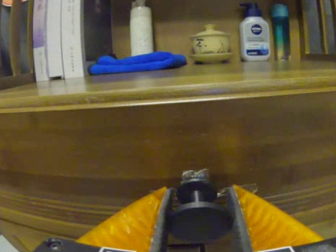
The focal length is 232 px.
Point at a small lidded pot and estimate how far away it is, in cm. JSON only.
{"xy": [210, 42], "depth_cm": 39.9}
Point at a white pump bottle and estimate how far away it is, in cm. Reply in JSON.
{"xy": [253, 35], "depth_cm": 44.0}
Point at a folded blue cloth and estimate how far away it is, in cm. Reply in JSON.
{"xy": [137, 63], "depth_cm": 33.3}
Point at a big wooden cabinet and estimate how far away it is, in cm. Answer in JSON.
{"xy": [197, 137], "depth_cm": 13.4}
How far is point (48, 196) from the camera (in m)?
0.135
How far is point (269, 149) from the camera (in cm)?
13.9
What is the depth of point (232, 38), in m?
0.473
